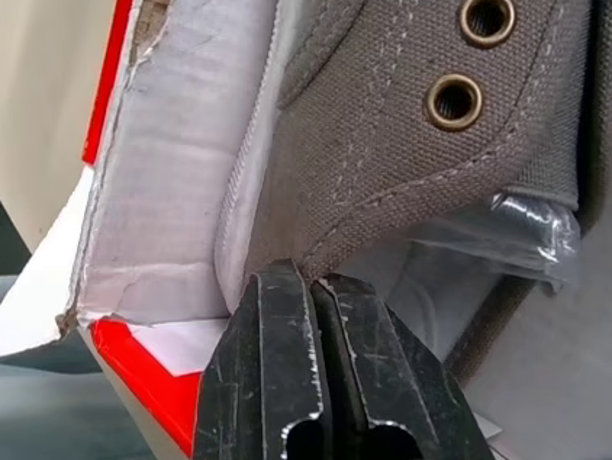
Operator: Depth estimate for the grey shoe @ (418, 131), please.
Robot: 3.3 inches
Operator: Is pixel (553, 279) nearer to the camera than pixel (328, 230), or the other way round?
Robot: pixel (328, 230)
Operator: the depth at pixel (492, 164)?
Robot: 3.2 inches
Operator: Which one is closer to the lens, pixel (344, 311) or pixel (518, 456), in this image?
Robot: pixel (344, 311)
